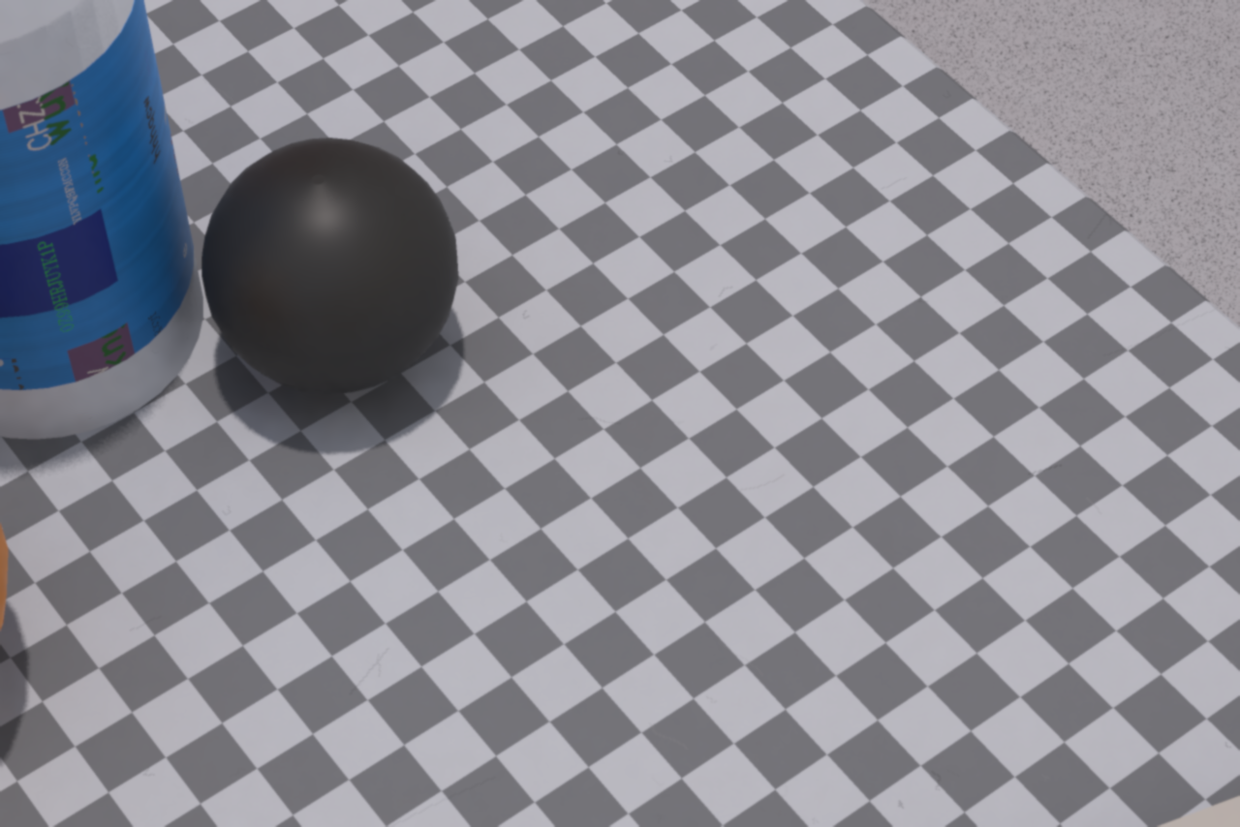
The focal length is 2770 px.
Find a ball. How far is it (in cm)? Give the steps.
Position in the image: (329, 265)
Edge pixels: (207, 231), (453, 301)
Size in pixels = sqrt((453 - 207)^2 + (301 - 231)^2) = 256 px
Real size ≈ 4.6 cm
Distance from the camera = focal length * real size / size in pixels = 2770 * 4.6 / 256 = 49.8 cm
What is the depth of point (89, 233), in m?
0.483
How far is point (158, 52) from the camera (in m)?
0.582
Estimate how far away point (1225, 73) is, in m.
1.671
